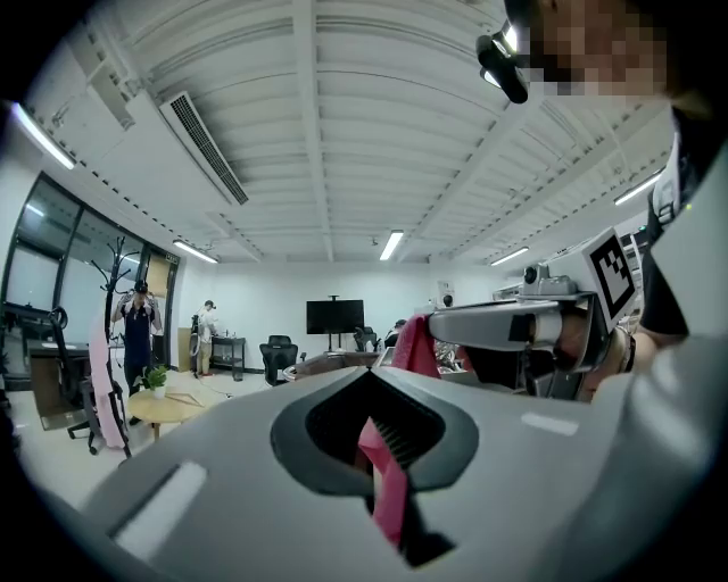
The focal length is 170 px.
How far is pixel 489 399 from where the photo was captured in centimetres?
5.8

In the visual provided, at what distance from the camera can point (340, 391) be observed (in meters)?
0.078

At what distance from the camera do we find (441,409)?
0.059 m

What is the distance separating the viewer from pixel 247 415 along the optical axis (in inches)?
2.01

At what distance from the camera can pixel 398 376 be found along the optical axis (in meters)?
0.090

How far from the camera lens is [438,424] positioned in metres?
0.054

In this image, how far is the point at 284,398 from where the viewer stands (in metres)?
0.066

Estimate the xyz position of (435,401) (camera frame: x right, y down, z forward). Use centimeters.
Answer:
(3.0, 5.2, 6.4)

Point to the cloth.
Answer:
[387,489]

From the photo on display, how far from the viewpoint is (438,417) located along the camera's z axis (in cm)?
5.6
